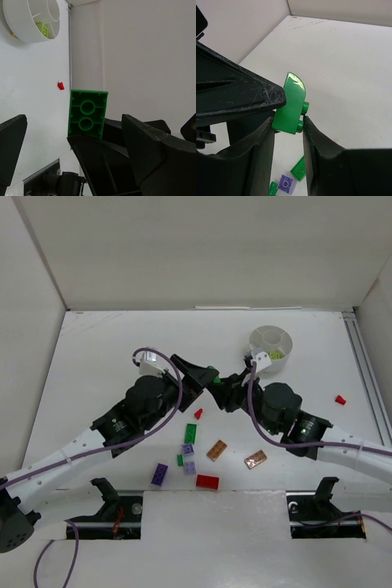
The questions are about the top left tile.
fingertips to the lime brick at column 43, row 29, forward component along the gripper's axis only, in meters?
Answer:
0.341 meters
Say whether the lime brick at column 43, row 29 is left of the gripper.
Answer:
yes
